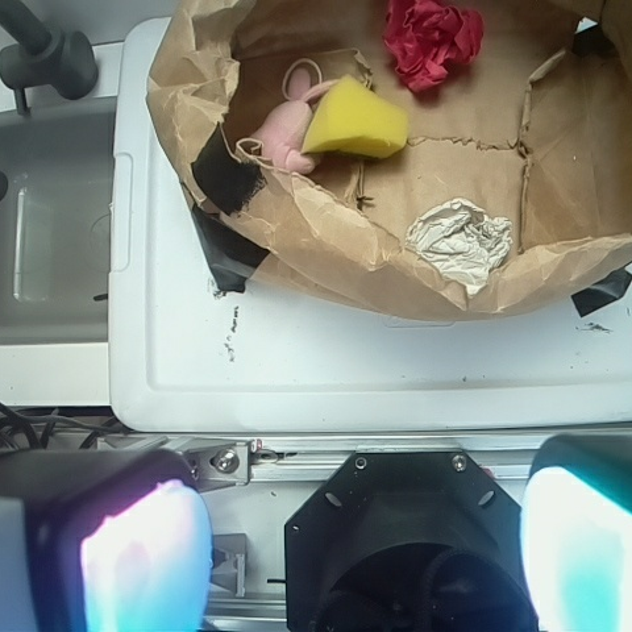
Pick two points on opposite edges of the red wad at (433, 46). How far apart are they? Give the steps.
True size ≈ 5.7 cm
Edge pixels: (386, 46), (481, 46)
Apparent size = 481 - 386 = 95 px
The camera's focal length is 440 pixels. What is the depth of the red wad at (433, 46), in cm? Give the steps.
Distance from the camera = focal length * true size / apparent size = 440 * 5.7 / 95 = 26.4 cm
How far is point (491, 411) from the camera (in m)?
0.266
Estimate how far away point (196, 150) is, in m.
0.170
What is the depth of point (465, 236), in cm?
23.6
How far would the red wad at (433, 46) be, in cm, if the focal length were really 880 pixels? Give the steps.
Distance from the camera = focal length * true size / apparent size = 880 * 5.7 / 95 = 52.8 cm
